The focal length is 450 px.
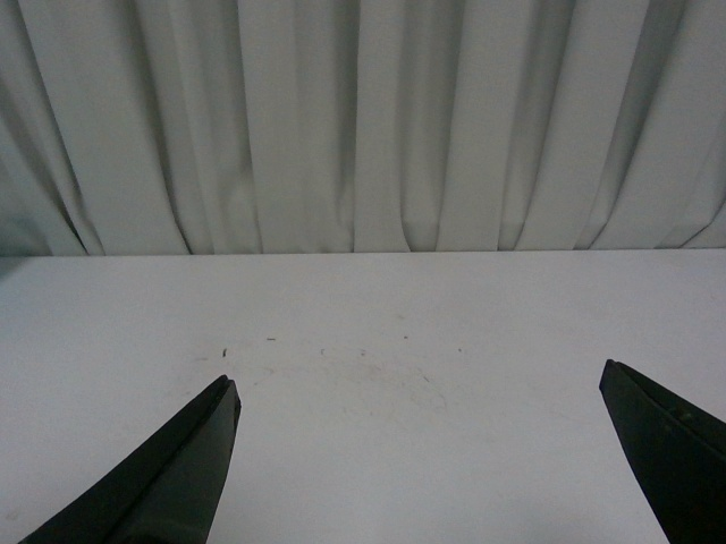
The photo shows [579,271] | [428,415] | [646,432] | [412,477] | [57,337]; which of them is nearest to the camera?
[646,432]

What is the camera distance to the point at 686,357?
0.504 m

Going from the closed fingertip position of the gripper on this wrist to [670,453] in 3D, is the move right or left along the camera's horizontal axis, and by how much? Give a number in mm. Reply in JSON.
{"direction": "right", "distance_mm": 47}

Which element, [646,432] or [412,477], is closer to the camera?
[646,432]

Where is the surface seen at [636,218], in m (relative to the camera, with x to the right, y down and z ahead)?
(0.390, -0.085, 0.639)

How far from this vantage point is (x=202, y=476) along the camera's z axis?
0.271 feet

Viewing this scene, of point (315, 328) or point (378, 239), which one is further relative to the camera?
point (378, 239)

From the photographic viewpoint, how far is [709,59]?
524 millimetres

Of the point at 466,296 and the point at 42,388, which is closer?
the point at 42,388

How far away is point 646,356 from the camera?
507 mm

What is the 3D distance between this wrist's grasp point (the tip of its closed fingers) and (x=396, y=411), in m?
0.357

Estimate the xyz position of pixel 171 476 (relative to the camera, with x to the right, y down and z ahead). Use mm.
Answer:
(-31, 32, 72)

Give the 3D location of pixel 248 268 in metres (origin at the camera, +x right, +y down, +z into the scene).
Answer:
(-0.175, -0.014, 0.692)

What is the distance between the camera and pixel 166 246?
2.097ft

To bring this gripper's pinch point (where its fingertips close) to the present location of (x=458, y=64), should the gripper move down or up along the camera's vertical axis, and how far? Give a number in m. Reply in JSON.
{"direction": "up", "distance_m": 0.273}

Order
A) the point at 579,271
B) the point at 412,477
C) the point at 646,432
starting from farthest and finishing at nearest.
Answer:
the point at 579,271, the point at 412,477, the point at 646,432

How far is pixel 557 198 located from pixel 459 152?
155 millimetres

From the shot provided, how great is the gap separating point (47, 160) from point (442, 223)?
1.779 feet

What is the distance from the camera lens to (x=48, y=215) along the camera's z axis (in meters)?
0.633

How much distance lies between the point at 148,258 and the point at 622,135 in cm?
71.9

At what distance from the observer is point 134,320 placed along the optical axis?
22.80 inches

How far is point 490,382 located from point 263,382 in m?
0.238

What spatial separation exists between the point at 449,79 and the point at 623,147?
26.2 cm

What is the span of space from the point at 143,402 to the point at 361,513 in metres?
0.248

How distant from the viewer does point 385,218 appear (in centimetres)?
62.6

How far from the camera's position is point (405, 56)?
0.533 meters

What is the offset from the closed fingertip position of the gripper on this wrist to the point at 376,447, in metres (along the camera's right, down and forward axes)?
(0.003, 0.130, 0.303)
